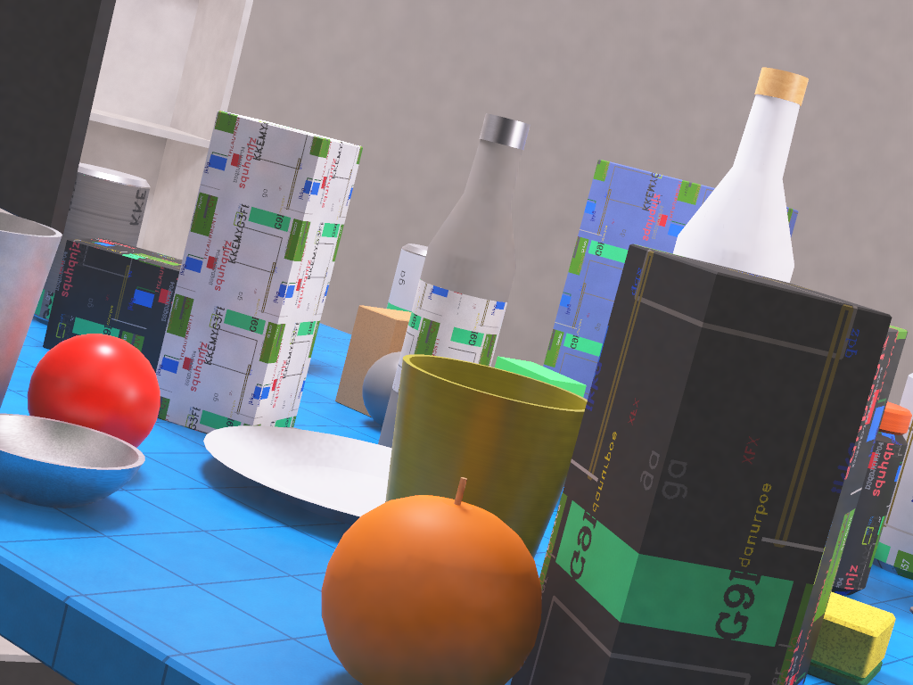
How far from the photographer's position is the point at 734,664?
21.87 inches

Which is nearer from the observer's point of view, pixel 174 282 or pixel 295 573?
pixel 295 573

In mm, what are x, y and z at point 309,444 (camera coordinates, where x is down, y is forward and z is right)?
(61, 926, -88)

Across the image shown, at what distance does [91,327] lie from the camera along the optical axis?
1.06 meters

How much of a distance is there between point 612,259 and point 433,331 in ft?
0.99

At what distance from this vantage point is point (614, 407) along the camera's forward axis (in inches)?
22.76

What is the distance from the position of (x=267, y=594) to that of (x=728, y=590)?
0.21 metres

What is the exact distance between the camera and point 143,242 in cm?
266.6

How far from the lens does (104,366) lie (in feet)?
2.52

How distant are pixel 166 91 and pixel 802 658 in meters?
2.11

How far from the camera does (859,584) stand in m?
0.94

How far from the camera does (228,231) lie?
3.030 feet

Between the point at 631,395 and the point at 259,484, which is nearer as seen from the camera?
the point at 631,395

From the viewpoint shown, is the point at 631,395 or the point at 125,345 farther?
the point at 125,345

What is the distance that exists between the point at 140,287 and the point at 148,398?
286 millimetres

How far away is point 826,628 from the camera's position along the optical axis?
29.43 inches

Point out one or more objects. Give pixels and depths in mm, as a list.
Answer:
- bowl (61,449): 752 mm
- ball (97,387): 764 mm

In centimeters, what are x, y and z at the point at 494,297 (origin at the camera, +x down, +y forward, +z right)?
(-2.9, 100.3, 2.5)
